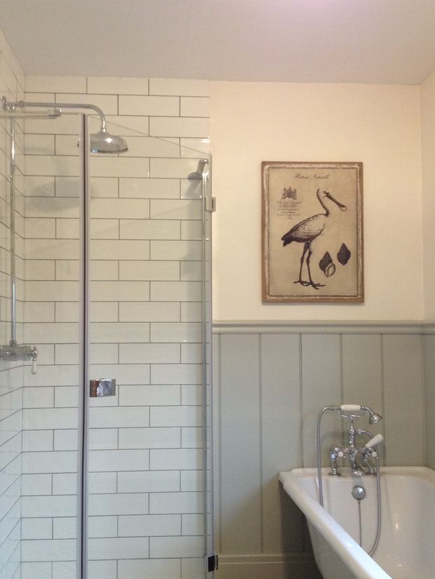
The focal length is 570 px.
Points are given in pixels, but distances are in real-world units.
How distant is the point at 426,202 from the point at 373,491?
4.66ft

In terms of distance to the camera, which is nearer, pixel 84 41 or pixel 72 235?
pixel 72 235

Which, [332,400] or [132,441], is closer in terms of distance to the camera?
[132,441]

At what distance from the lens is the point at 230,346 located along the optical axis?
2.76 metres

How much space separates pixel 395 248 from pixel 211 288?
101cm

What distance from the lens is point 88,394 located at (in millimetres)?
1924

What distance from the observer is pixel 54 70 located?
8.83 ft

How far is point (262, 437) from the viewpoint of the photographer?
2.74 meters

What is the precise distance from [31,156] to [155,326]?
774 millimetres

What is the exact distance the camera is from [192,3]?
7.02 feet

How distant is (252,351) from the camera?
277cm

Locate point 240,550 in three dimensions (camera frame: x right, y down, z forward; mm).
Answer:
(112, 1256, 2702)

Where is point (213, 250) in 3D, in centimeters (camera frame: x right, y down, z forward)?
(-2, -19, 280)

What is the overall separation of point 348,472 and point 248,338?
31.0 inches

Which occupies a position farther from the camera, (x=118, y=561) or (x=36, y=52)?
(x=36, y=52)

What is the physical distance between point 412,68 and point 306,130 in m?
0.55

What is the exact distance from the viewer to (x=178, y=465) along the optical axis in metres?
2.28

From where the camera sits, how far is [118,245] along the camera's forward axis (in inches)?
81.3

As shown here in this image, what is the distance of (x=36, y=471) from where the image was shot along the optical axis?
2000 mm

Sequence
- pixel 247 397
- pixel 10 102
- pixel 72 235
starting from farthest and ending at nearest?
pixel 247 397 > pixel 10 102 > pixel 72 235

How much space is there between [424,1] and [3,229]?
1.76 metres

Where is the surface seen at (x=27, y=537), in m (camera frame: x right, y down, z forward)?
(-0.68, 0.89, 2.00)

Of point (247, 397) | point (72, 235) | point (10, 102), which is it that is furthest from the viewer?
point (247, 397)
